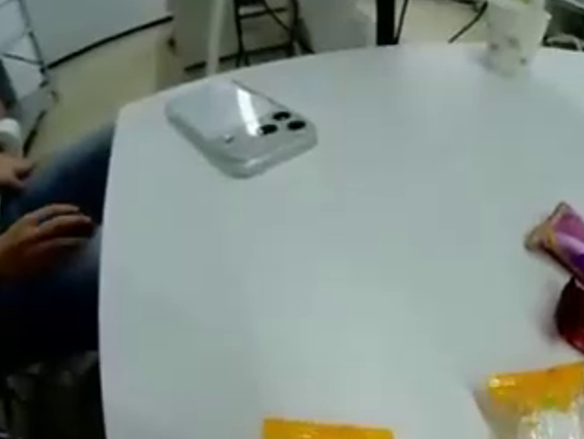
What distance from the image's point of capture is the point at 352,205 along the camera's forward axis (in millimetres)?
233

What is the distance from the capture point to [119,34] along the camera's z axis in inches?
146.22

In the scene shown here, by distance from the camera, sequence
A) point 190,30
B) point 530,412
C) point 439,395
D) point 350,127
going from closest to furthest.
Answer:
point 530,412
point 439,395
point 350,127
point 190,30

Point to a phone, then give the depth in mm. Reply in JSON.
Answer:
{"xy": [242, 127], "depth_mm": 290}

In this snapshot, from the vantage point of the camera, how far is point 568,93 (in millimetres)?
347

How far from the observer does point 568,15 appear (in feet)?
8.425

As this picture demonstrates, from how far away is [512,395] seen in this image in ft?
0.420

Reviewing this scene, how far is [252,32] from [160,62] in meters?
0.774

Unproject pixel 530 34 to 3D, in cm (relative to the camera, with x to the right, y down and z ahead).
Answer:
(24.4, -21.7, 33.7)

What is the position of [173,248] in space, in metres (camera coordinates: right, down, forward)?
(-0.070, 0.015, 0.225)

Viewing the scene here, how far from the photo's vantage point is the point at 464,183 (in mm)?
241

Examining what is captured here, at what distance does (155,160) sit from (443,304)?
0.768 ft

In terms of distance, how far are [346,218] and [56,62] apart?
4774mm

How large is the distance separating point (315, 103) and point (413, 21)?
3.273m

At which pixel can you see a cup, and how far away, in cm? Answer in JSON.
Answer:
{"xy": [514, 30], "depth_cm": 33.9}

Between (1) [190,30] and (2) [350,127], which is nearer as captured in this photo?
(2) [350,127]

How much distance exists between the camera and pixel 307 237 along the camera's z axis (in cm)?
21.8

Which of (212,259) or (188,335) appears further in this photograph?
(212,259)

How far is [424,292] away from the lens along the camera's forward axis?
0.604 feet

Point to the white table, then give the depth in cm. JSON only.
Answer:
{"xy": [359, 253], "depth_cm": 20.6}
